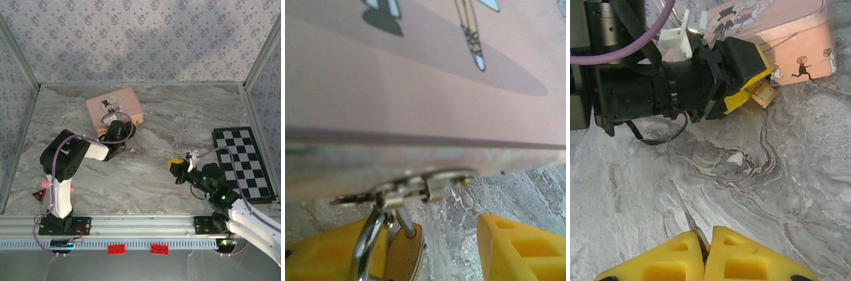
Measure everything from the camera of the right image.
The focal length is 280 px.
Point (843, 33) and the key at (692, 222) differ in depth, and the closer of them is the key at (692, 222).
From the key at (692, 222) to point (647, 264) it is 8.9 inches.
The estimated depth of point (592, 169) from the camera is 18.3 inches.
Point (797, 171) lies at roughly 10.9 inches from the camera.
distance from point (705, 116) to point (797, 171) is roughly 4.8 inches
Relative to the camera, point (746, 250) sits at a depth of 3.0 inches.
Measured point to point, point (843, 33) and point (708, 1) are 18.5 inches apart.
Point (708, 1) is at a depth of 30.4 inches.
